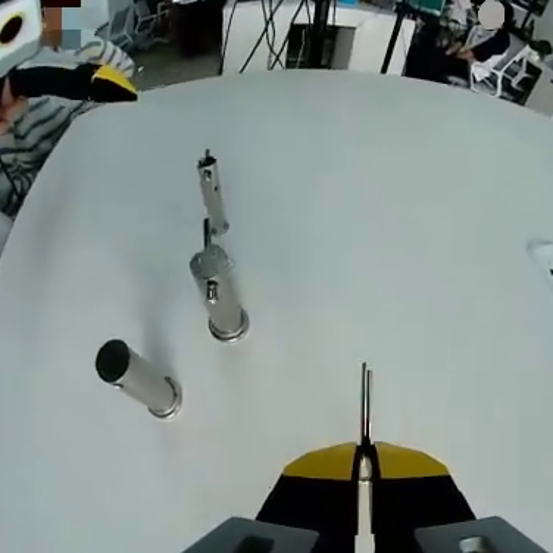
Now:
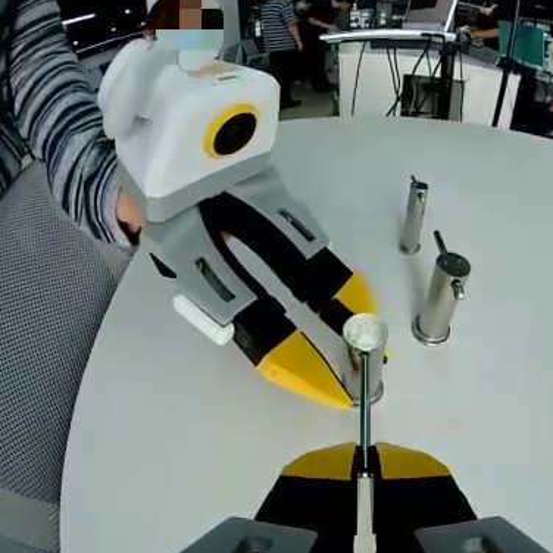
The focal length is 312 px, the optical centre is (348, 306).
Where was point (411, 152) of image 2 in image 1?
[251, 111]
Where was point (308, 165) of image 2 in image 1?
[140, 146]
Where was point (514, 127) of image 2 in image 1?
[406, 73]
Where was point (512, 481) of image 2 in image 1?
hidden
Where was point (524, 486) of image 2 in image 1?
hidden
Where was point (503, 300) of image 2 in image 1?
[321, 275]
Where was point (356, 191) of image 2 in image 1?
[178, 169]
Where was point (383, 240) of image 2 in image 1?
[193, 223]
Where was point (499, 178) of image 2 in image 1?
[347, 129]
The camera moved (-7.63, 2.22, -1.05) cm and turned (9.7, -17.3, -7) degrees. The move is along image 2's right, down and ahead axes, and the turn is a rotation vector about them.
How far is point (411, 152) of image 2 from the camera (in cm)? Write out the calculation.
Same point in image 1: (251, 111)
Lens distortion: too large to triangulate
Depth ≈ 39.2 cm
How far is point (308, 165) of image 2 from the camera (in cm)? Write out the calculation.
Same point in image 1: (140, 146)
Lens distortion: too large to triangulate
Depth ≈ 36.5 cm
